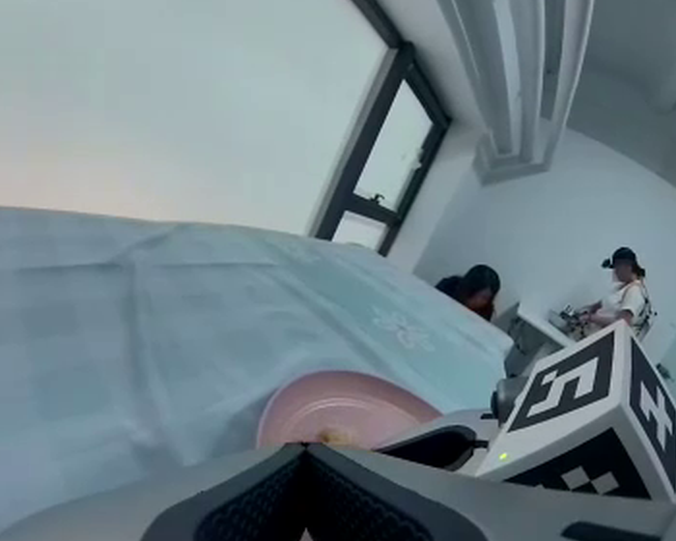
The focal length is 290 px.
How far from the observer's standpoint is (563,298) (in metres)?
2.299

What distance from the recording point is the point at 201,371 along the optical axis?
0.253 m

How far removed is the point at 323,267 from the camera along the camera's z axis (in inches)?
29.57

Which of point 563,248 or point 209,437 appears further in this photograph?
point 563,248

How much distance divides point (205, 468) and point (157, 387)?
0.180 metres

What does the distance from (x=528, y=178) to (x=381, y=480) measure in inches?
121.32

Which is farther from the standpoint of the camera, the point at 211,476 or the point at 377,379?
the point at 377,379

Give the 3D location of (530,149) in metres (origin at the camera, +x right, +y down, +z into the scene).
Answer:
(1.664, -1.055, 2.255)

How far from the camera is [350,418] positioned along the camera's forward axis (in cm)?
27.3

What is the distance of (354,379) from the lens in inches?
12.25

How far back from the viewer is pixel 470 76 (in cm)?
138.5

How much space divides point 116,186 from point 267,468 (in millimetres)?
991

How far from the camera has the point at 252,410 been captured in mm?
239

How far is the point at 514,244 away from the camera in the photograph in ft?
8.231

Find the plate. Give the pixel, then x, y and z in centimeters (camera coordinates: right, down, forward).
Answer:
[340,408], at (0.5, 14.0, 27.7)

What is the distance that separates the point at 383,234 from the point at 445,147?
795mm

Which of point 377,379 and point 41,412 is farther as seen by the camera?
point 377,379

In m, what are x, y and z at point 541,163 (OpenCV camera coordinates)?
(1.864, -0.996, 2.374)
